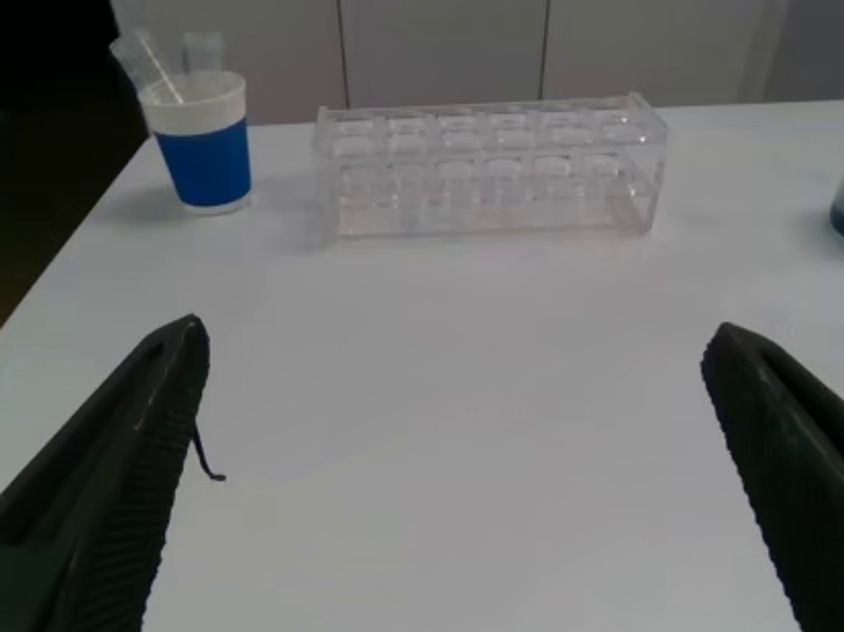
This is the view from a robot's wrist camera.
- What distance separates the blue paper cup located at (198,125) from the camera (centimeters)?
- 47.1 centimeters
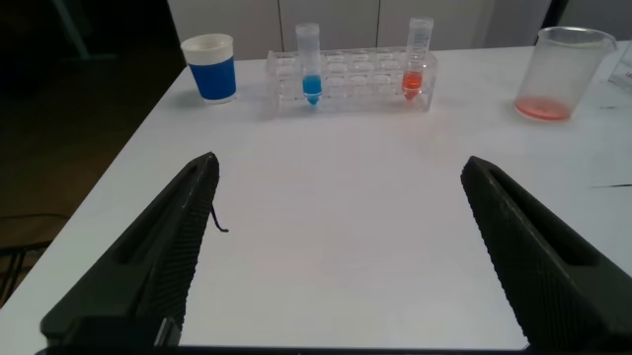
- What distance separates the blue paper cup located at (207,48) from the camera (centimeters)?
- 50.2 centimeters
